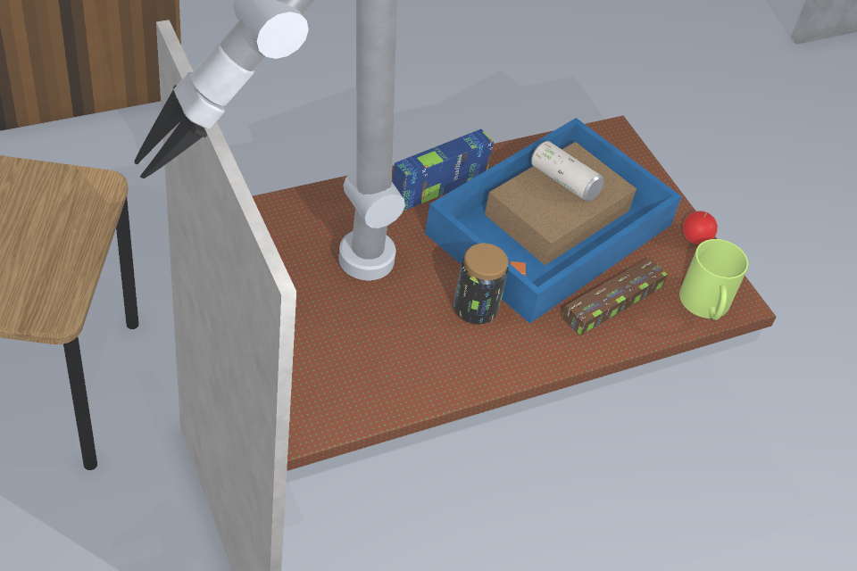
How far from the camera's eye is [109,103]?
10.752 ft

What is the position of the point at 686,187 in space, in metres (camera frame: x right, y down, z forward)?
(0.693, -0.263, 3.362)

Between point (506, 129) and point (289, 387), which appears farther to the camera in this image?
point (506, 129)

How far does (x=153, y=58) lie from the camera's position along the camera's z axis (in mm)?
3230

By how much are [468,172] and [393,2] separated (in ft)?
2.00

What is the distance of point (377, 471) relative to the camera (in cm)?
266.1

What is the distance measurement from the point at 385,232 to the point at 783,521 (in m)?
1.20

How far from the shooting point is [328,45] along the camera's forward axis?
3.58 metres

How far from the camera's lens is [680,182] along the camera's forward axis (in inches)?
132.82

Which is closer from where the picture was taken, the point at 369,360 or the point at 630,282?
the point at 369,360

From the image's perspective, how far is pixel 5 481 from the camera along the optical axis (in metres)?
2.54

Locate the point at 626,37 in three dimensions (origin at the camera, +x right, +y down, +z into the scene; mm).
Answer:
(598, -752, 3775)

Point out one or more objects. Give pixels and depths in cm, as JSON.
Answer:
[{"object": "can", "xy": [567, 170], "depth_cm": 220.8}]

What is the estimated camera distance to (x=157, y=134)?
5.646 ft

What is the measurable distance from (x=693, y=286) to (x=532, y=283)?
0.942 feet

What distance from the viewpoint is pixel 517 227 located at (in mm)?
2195

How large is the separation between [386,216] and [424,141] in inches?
54.07
